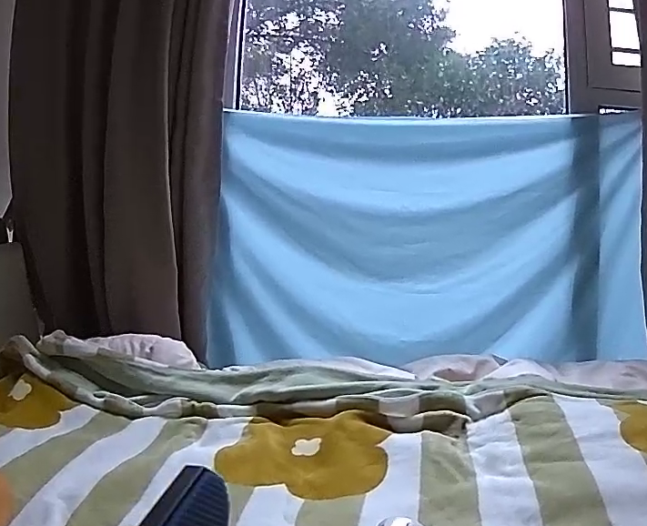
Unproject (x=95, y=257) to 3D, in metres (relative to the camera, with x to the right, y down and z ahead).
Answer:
(-0.544, -0.021, 1.243)

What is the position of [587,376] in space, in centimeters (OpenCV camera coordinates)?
(49.6, 21.4, 95.9)

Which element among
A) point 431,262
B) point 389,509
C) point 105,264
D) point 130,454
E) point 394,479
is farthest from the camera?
point 431,262

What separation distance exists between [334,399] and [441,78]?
33.92 inches

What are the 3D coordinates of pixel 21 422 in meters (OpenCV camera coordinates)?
(-0.490, 0.229, 0.764)

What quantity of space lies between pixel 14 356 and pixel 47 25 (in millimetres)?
853

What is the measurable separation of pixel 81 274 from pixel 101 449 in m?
0.669

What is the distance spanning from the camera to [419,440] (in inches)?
28.83

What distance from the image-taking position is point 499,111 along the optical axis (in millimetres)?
1302

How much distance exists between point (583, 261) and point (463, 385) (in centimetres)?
56.8

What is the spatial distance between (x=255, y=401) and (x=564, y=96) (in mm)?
1033

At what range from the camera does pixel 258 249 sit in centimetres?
137.2

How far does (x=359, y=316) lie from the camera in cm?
133.4

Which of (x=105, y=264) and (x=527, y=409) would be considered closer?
(x=527, y=409)

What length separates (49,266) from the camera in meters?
1.267

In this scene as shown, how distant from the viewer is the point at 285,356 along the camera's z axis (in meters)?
1.368

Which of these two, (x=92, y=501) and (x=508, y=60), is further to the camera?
(x=508, y=60)

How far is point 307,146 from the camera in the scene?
1.346 meters

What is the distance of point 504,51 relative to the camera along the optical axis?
1290mm

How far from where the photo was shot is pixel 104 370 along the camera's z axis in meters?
0.935

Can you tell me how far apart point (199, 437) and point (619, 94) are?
1204 mm

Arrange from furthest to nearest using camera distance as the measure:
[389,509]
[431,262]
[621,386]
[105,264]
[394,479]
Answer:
1. [431,262]
2. [105,264]
3. [621,386]
4. [394,479]
5. [389,509]

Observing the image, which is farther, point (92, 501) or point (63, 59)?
point (63, 59)
